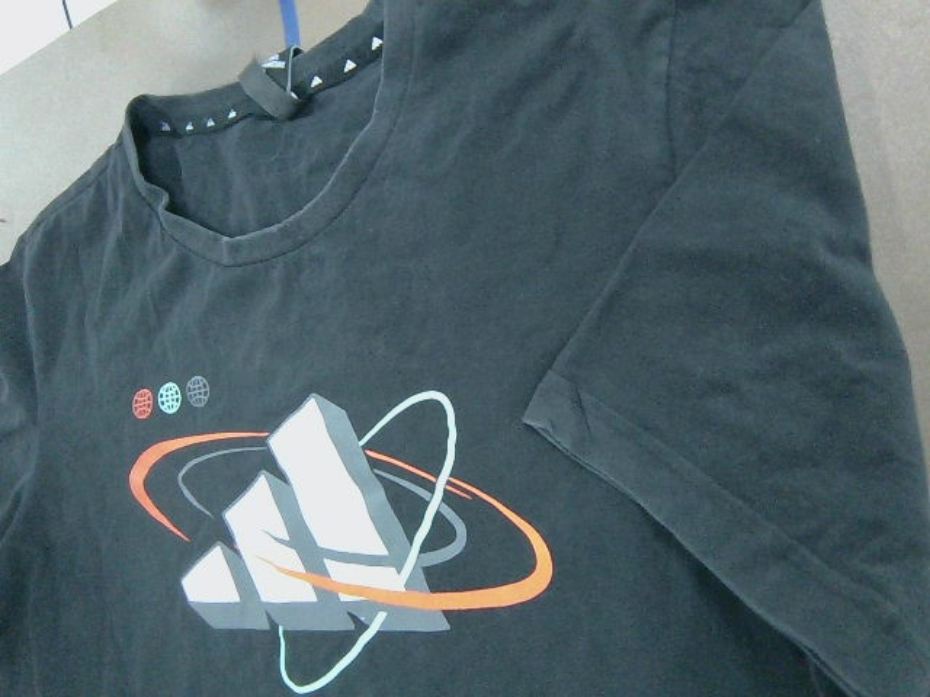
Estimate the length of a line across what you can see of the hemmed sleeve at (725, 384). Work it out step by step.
Actual size: about 13.4 cm
Edge pixels: (536, 431), (900, 341)
Size in the image = sqrt((900 - 536)^2 + (431 - 341)^2) = 375 px
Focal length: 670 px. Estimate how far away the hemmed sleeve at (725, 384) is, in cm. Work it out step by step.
Distance from the camera = focal length * actual size / size in the image = 670 * 13.4 / 375 = 23.9 cm
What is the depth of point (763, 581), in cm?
22.4
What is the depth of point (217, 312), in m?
0.369
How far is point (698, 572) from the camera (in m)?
0.251
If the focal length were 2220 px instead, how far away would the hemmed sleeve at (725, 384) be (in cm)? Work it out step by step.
Distance from the camera = focal length * actual size / size in the image = 2220 * 13.4 / 375 = 79.3 cm
